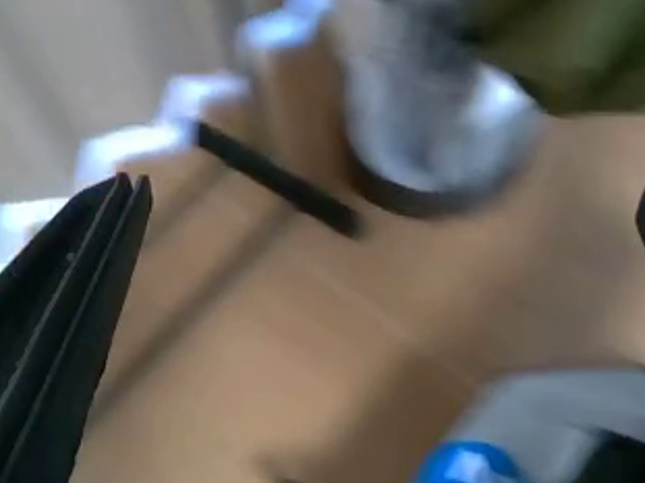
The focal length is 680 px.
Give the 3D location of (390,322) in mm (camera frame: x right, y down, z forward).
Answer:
(99, 118, 998)

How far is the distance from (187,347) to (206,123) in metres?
0.421

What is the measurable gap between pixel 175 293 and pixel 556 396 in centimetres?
60.0

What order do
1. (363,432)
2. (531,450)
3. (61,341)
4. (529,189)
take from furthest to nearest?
(529,189) → (363,432) → (531,450) → (61,341)

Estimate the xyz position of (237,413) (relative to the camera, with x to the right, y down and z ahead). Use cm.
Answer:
(-11.9, 23.7, 94.4)

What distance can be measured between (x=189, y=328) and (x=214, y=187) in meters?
0.263

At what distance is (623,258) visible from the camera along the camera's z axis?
1027 mm

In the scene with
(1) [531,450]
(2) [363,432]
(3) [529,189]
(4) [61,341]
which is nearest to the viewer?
(4) [61,341]

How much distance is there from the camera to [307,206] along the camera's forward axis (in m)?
1.093

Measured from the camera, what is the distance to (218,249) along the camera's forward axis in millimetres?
1089

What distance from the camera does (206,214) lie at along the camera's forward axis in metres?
1.126

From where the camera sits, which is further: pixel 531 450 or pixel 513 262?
pixel 513 262

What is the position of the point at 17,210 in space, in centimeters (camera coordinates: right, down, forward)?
(-49.7, -5.2, 110.5)

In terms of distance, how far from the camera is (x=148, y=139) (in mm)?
1207

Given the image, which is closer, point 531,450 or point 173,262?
point 531,450

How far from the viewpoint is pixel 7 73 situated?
2.974 ft

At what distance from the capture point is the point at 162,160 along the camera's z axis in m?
1.202

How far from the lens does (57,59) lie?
0.995m

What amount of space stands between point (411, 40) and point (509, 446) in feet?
1.382

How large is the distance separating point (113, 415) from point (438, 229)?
21.98 inches

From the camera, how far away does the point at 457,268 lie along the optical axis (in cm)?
103.7

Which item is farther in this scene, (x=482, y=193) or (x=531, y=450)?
(x=482, y=193)

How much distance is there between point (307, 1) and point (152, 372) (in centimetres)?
79.2
